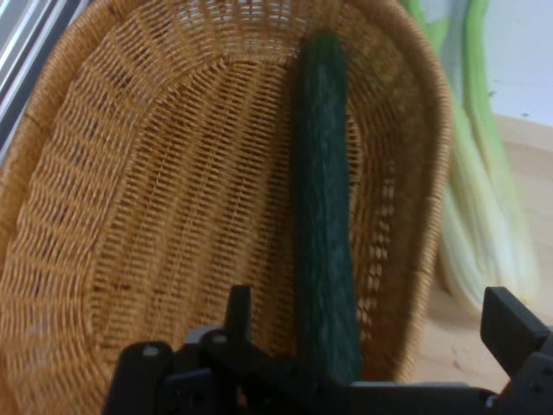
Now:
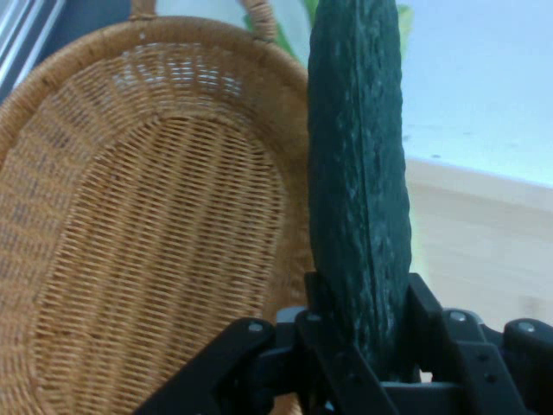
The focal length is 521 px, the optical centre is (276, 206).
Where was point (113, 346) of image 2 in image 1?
[177, 303]
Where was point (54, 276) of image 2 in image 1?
[113, 224]
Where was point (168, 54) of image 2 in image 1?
out of view
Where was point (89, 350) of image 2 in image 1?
[151, 307]
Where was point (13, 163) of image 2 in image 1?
[74, 98]
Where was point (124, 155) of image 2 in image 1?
[188, 99]
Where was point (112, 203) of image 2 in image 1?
[175, 150]
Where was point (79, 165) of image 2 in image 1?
[140, 108]
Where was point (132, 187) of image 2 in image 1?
[197, 133]
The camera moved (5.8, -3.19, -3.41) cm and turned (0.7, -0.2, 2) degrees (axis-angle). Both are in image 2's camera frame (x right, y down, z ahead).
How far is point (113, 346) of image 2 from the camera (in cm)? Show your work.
Same point in image 1: (177, 303)
Lens distortion: small
Without the rotation = (177, 303) rotated by (-0.7, 0.2, -2) degrees = (182, 313)
Disparity in x = 182 - 113 = 69 px
Pixels from centre = 182 - 276 = -94 px
Depth = (focal length × move right - pixels from centre × move ahead) / disparity = (521 × 5.8 - (-94) × (-3.41)) / 69 = (3021.8 - 320.54) / 69 = 2701.26 / 69 = 39.1 cm
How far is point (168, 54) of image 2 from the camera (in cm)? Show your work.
Same point in image 1: out of view, so can't triangulate
Depth ≈ 42.8 cm
